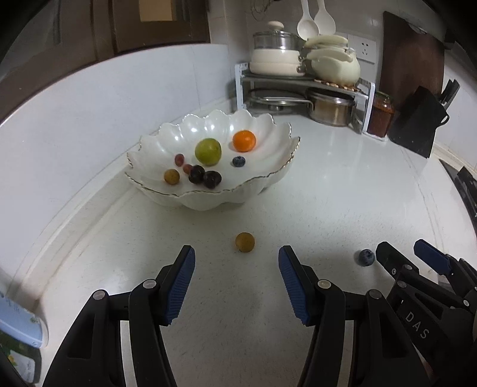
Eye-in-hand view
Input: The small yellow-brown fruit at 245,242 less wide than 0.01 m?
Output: no
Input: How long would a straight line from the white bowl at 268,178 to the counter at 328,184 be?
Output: Around 0.137 m.
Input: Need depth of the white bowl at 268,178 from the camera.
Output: It's about 0.208 m away.
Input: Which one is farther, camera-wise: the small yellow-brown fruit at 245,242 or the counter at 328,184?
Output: The more distant is the counter.
